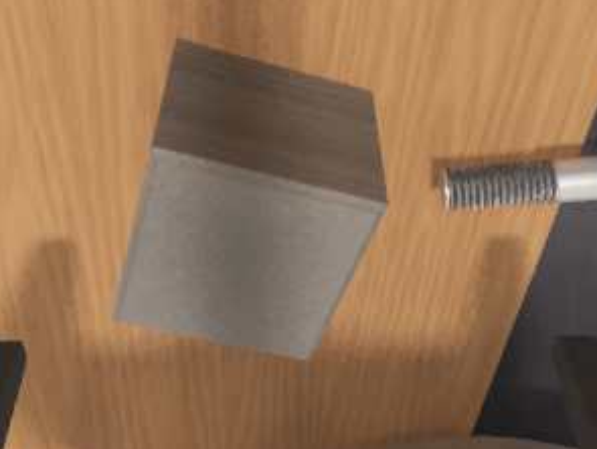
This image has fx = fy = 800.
**Question:** Looking at this photo, is the block at (x=251, y=205) or point (x=284, y=47) farther from where the picture was taken?
1) point (x=284, y=47) 2) the block at (x=251, y=205)
**Answer:** 1)

**Question:** camera to point (x=29, y=265) distance pls
1) 30.3 cm 2) 16.6 cm
**Answer:** 2)

**Question:** Which is closer: point (x=247, y=110), point (x=519, y=391)?
1) point (x=247, y=110) 2) point (x=519, y=391)
**Answer:** 1)

**Question:** At what distance from the camera does point (x=7, y=205) appear?
1) 4.9 cm 2) 15.5 cm 3) 8.8 cm 4) 2.8 cm
**Answer:** 2)

